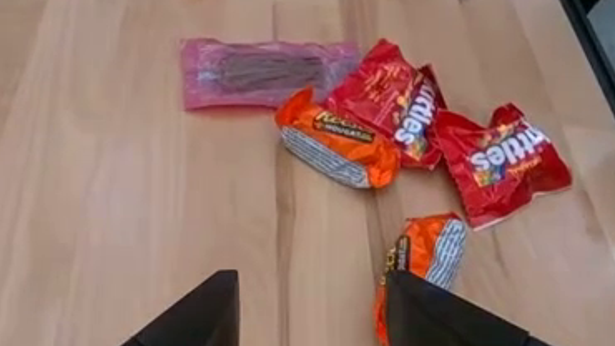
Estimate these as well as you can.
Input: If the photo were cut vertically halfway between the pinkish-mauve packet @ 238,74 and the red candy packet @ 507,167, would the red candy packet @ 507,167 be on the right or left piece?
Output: right
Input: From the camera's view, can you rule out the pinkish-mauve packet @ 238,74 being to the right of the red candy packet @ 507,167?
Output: yes
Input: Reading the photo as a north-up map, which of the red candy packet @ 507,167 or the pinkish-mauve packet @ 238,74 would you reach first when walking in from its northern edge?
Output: the pinkish-mauve packet
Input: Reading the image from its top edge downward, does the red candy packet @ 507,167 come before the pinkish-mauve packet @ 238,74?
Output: no
